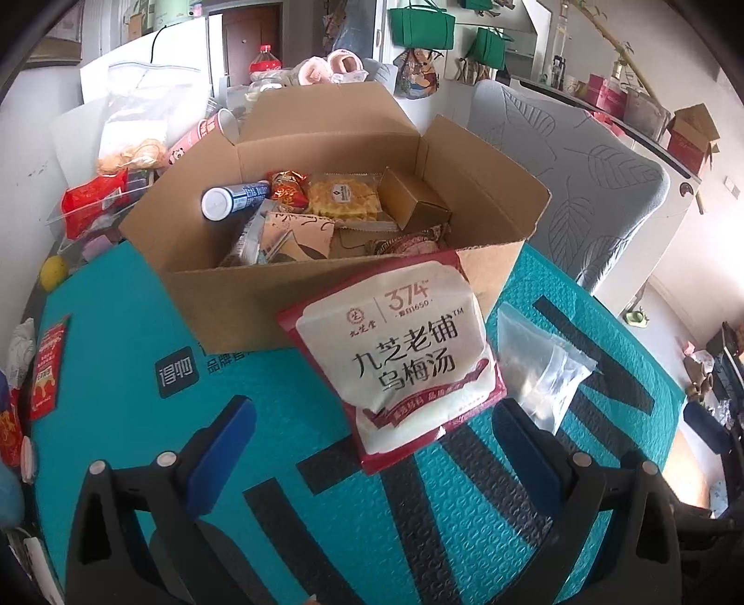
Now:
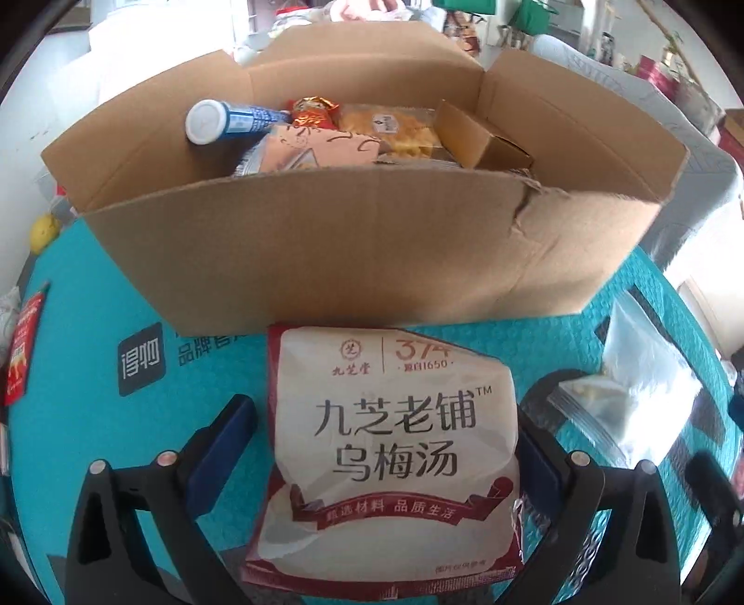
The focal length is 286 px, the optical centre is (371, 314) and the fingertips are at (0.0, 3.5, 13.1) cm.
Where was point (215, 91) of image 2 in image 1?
[214, 169]
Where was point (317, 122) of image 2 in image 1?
[291, 194]
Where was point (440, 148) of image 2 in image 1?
[382, 212]
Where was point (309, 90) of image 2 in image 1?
[284, 161]
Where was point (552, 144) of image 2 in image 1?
[463, 199]
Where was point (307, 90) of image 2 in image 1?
[281, 162]
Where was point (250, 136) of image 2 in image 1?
[246, 211]
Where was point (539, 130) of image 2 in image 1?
[455, 189]
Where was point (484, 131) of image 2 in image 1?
[412, 198]
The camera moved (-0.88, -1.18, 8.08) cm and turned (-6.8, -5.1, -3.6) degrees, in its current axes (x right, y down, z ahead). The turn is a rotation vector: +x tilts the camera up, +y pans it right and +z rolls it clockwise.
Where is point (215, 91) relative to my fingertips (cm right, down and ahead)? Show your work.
In image 1: (214, 169)
Lens distortion: too large to triangulate
Depth ≈ 13.8 cm
Right of the camera ≈ -11.5 cm
Down from the camera ≈ -16.4 cm
From the fingertips = (right, down, depth) − fingertips = (-11.5, -16.4, 13.8) − (0.0, 3.5, 13.1) = (-11.5, -19.9, 0.7) cm
Between the fingers? no
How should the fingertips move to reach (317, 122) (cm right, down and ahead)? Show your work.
In image 1: (291, 194)
Lens distortion: too large to triangulate
Depth ≈ 19.4 cm
Right of the camera ≈ -4.4 cm
Down from the camera ≈ -15.8 cm
From the fingertips = (right, down, depth) − fingertips = (-4.4, -15.8, 19.4) − (0.0, 3.5, 13.1) = (-4.4, -19.3, 6.3) cm
Between the fingers? no
